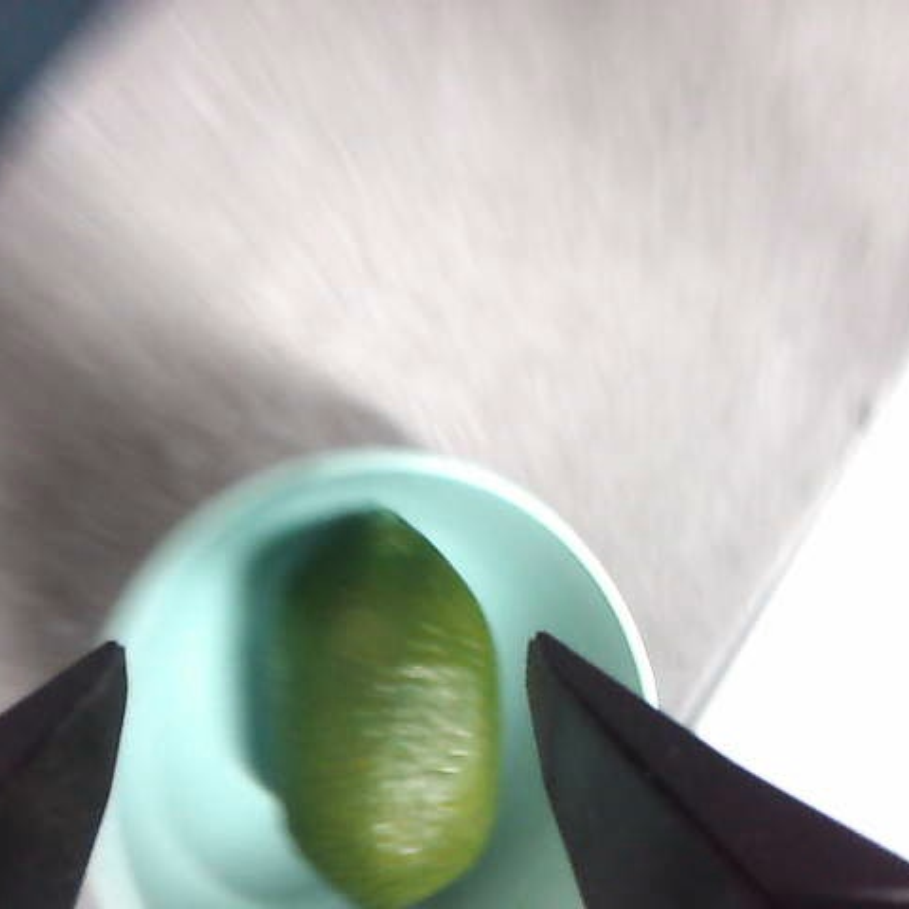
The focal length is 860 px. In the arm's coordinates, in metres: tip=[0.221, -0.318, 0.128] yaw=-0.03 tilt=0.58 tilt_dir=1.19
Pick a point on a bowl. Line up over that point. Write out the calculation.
Bowl: pixel (192, 834)
Going straight down, the gripper lands at: (258, 645)
Gap right in the picture ≈ -0.015 m
Gap up in the picture ≈ -0.043 m
Picture right, in the arm's axes = (cos(yaw), sin(yaw)) = (cos(-0.03), sin(-0.03)) = (1.000, -0.030)
Picture up, in the arm's axes = (-sin(yaw), cos(yaw)) = (0.030, 1.000)
Move = gap right × picture right + gap up × picture up = -0.015 × (1.000, -0.030) + (-0.043) × (0.030, 1.000) = (-0.016, -0.043) m
Goal = tip + move = (0.221, -0.318) + (-0.016, -0.043) = (0.205, -0.361) m
Distance to move = √((-0.016)² + (-0.043)²) = 0.046 m
Lined up already (within 0.02 m)? 0.046 ≥ 0.02, so no
